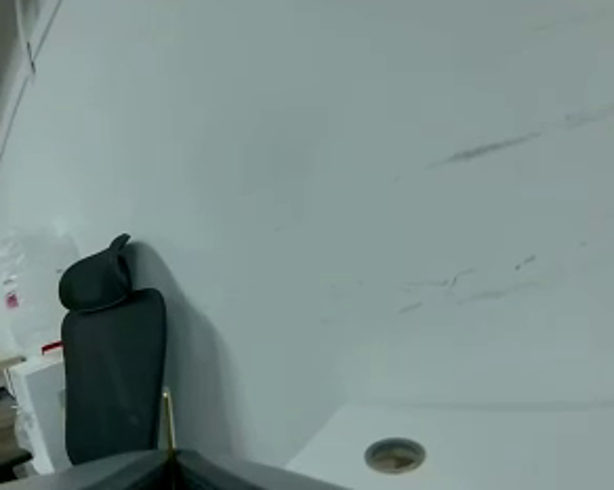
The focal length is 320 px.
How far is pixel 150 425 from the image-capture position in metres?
0.525

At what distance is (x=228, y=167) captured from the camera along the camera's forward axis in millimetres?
559

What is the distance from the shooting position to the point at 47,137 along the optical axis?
968 millimetres

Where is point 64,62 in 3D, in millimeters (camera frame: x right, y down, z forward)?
(-778, -702, 844)

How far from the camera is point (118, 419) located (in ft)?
1.887

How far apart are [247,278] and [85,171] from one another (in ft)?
2.290

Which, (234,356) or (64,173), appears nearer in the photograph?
(234,356)

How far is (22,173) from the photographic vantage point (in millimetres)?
1182

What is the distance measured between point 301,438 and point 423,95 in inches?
22.12

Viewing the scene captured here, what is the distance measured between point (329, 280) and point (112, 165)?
659 millimetres

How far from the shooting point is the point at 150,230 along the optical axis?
69.1cm

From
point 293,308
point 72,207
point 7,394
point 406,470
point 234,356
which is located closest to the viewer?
point 406,470

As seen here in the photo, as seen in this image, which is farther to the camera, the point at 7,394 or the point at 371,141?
the point at 7,394

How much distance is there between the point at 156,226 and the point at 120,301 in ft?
0.675

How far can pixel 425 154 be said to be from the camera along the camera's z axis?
16.28 inches

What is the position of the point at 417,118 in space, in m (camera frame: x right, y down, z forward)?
(0.142, -0.155, 0.412)

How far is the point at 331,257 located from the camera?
487mm

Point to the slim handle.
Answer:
(169,423)
